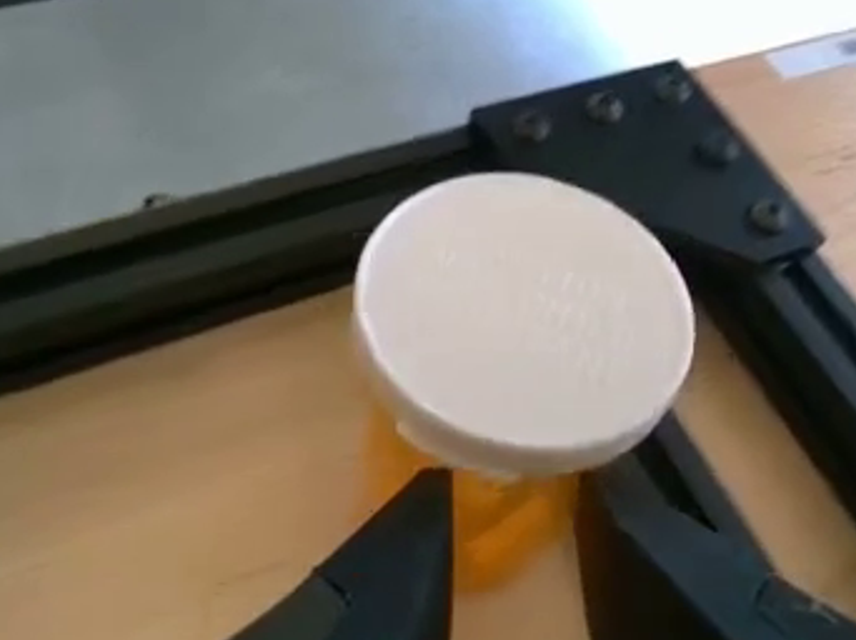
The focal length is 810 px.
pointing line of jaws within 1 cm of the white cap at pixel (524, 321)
No.
